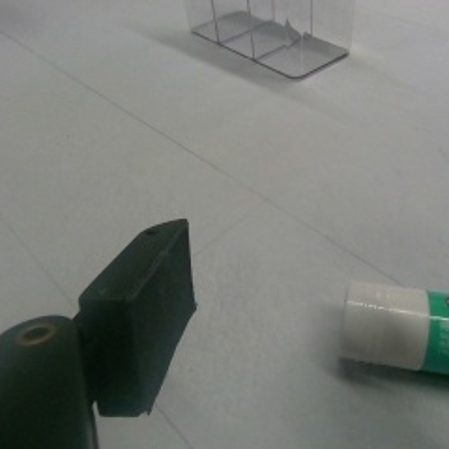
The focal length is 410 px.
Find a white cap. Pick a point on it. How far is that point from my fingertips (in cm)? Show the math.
Where the fingertips would meet: pixel (319, 247), depth ≈ 11.2 cm
White cap: pixel (386, 313), depth ≈ 13.2 cm
Ahead = object depth - fingertip depth = 13.2 - 11.2 = 2.0 cm
Right of the fingertips ≈ 2.3 cm
Down from the fingertips ≈ 2.3 cm
Distance = √(ahead² + right² + down²) = √(2.0² + 2.3² + 2.3²) = 3.8 cm
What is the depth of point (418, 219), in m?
0.189
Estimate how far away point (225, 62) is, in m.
0.297
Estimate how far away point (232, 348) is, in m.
0.149
